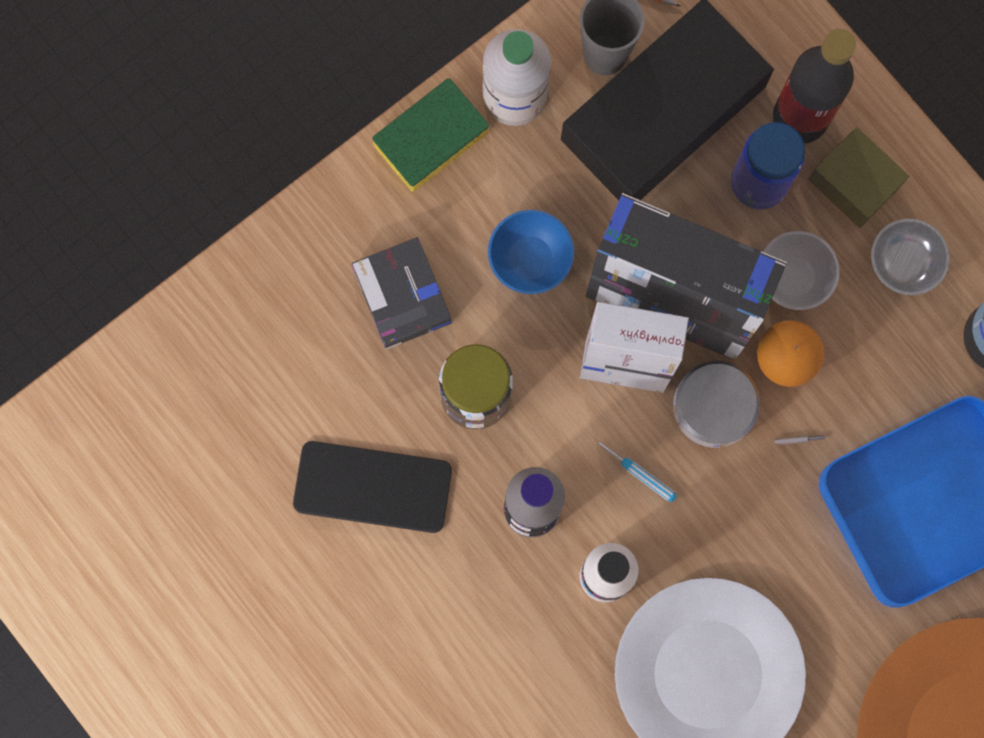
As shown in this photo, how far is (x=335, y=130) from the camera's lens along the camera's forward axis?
2963 millimetres

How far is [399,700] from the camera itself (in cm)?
205.3

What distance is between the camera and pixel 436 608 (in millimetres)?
2069

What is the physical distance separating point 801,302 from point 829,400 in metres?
0.105

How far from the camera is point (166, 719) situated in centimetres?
204.7

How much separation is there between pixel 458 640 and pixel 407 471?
0.178m

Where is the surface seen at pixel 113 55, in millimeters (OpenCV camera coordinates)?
(-546, -452, 2980)

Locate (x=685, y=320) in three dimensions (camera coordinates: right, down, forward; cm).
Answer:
(18.0, -4.5, 192.3)

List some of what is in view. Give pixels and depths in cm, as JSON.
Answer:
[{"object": "bowl", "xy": [910, 257], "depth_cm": 213.1}, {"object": "phone", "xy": [372, 486], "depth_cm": 208.1}]

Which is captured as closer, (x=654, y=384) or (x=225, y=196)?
(x=654, y=384)

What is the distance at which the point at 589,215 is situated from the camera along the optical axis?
214.0cm

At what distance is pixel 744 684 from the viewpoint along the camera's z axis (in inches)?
80.90

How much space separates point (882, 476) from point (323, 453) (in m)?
0.566

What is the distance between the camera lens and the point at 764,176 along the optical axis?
2.028 meters

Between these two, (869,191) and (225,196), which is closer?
(869,191)

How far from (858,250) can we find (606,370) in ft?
1.016

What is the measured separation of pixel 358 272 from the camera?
2096 mm
